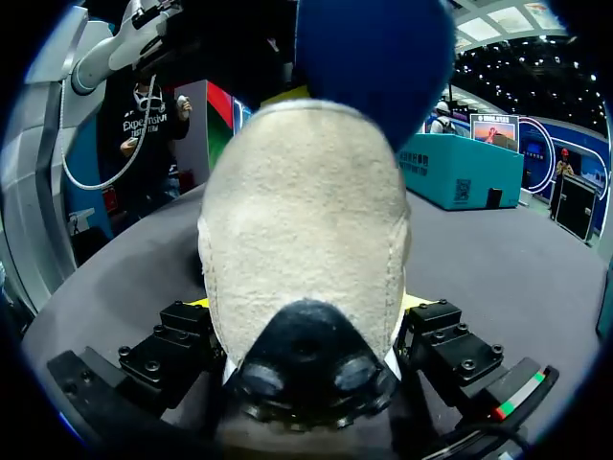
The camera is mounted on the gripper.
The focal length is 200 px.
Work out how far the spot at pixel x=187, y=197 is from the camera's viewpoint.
455 millimeters
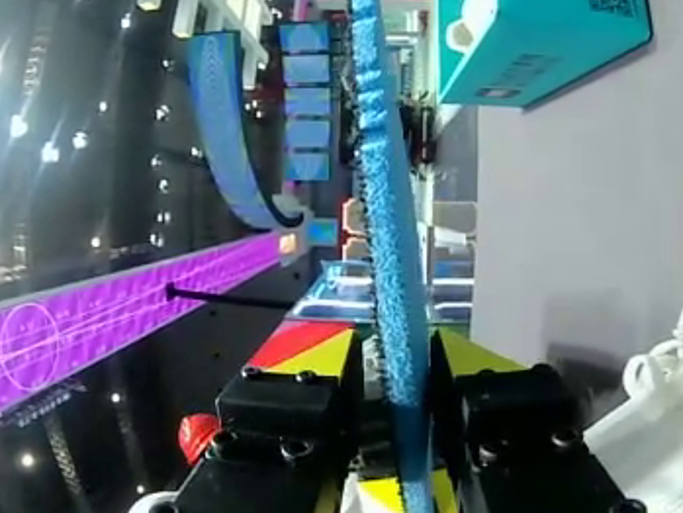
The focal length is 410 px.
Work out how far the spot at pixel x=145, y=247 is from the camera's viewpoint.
6318 millimeters
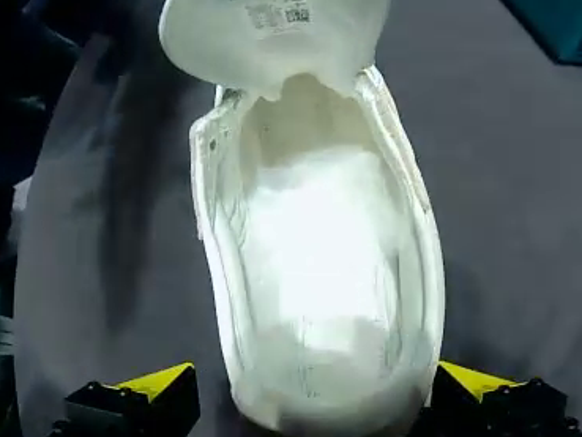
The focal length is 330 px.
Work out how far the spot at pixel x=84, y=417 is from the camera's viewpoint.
60 millimeters
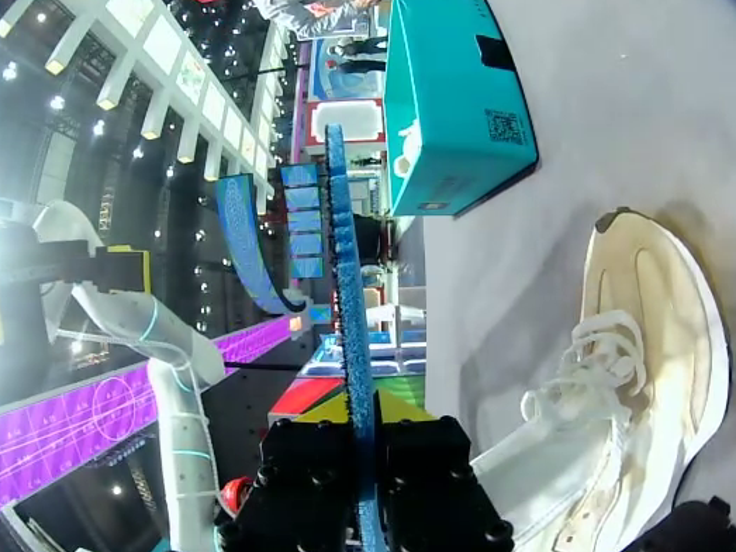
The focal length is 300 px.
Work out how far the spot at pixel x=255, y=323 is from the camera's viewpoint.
7539 millimeters
